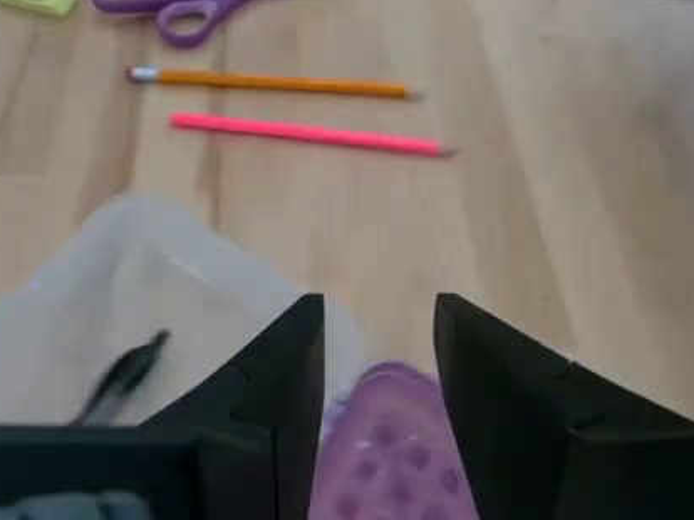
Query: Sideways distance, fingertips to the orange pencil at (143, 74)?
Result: The lateral shift required before the jaws line up with the orange pencil at (143, 74) is 121 mm left.
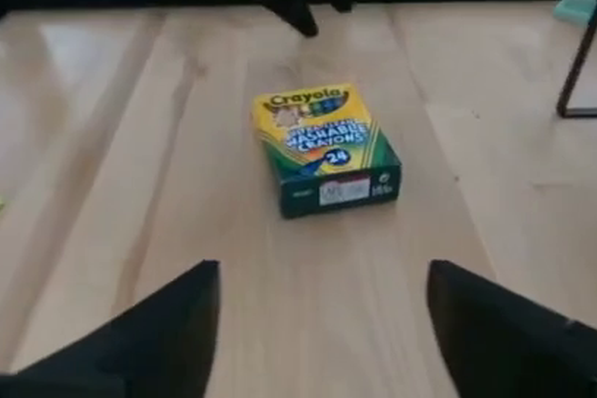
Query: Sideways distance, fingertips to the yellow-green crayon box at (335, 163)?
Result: The lateral shift required before the jaws line up with the yellow-green crayon box at (335, 163) is 23 mm right.
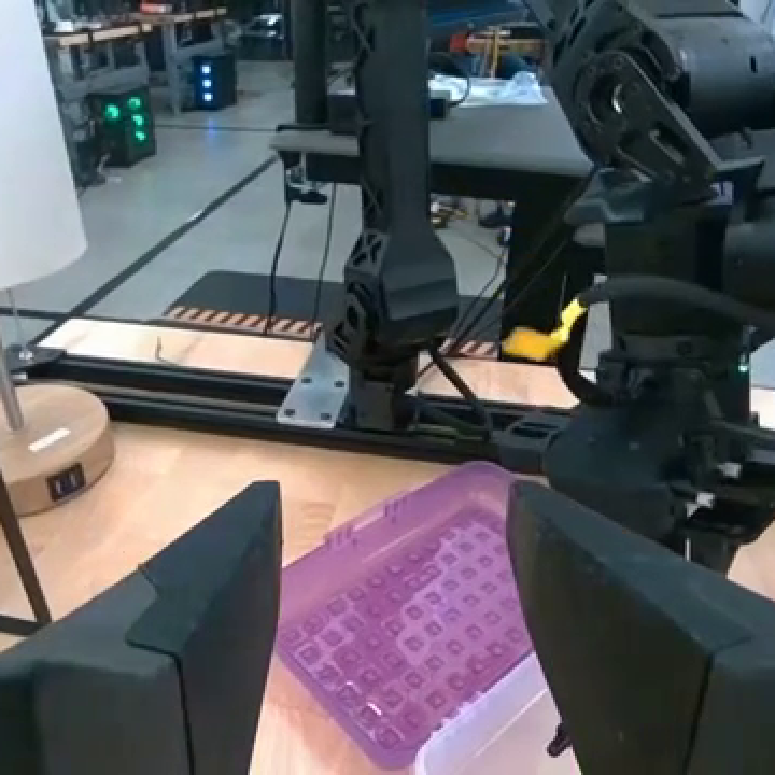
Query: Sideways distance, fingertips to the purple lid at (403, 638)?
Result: The lateral shift required before the jaws line up with the purple lid at (403, 638) is 29 mm right.
